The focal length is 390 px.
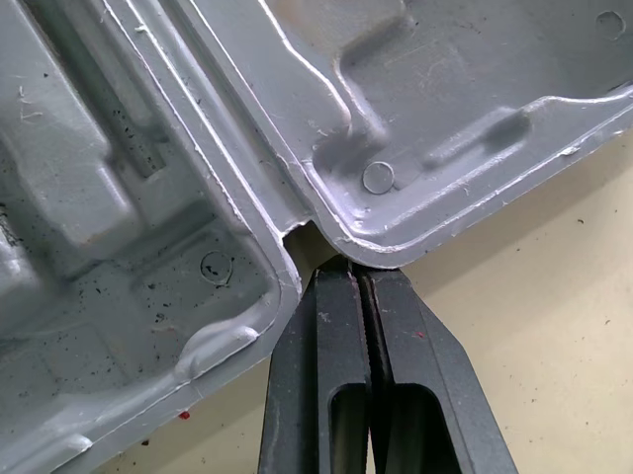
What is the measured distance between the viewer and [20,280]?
0.290 feet

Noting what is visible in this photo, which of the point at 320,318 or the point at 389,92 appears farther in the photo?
the point at 389,92

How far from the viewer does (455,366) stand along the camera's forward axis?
2.45 inches

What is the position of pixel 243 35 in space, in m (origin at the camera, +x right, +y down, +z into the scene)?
(-0.016, -0.044, 0.083)

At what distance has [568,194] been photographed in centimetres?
9.8

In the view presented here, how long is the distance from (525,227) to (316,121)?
60 mm

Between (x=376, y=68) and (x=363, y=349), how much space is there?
0.068 m

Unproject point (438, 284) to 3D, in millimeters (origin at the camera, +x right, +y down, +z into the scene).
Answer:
(31, 12, 99)

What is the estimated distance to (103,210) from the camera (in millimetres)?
85

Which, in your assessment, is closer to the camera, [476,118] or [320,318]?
[320,318]

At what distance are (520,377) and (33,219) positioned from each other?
0.417 feet

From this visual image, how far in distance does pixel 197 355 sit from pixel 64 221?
0.042 m

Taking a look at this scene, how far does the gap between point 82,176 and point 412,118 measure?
0.077 m

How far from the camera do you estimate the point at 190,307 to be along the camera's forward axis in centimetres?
8.8

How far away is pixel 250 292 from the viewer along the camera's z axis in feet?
0.286

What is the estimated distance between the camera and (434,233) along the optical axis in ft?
0.258

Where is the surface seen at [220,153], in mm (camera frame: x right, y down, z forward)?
(-20, -18, 79)

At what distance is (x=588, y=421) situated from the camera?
101 millimetres

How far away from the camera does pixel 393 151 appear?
0.311 feet

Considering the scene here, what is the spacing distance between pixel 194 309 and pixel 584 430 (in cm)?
10.5
